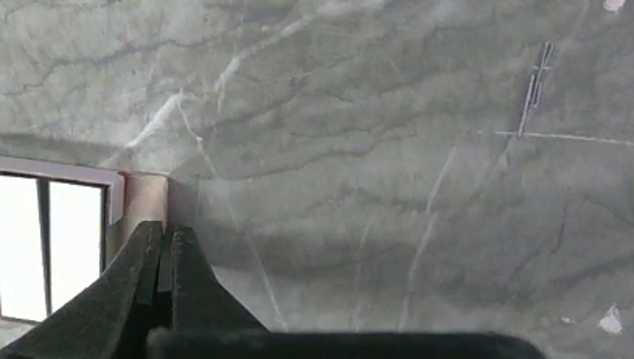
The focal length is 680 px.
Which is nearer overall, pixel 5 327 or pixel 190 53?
pixel 190 53

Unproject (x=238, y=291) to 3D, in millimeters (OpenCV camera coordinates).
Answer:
(-18, 25, 154)

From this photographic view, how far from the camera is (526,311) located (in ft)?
0.495

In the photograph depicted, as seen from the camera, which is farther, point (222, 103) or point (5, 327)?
point (5, 327)

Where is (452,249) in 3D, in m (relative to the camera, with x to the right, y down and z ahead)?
(0.027, 0.014, 0.147)

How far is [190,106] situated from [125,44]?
1.9 cm

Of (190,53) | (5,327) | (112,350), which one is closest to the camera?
(112,350)

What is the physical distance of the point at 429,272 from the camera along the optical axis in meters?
0.149

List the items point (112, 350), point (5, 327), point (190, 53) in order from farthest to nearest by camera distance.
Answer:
point (5, 327) → point (190, 53) → point (112, 350)

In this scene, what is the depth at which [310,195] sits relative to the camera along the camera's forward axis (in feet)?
0.474

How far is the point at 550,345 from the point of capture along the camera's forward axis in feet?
0.504

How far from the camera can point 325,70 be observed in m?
0.135

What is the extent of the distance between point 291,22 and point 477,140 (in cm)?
4.3

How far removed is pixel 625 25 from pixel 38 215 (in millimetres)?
122

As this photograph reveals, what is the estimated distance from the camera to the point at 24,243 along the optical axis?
0.479 ft

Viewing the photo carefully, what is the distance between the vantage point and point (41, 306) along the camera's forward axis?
152 millimetres

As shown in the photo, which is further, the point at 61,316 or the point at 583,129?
the point at 583,129

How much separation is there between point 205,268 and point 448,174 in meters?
0.055

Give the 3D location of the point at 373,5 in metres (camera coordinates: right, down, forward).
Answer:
(0.010, -0.033, 0.130)

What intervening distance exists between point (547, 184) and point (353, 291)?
0.147 ft

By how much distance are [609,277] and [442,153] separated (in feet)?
0.138

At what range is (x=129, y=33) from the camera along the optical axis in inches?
5.27

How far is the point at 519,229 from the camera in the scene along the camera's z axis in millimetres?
145
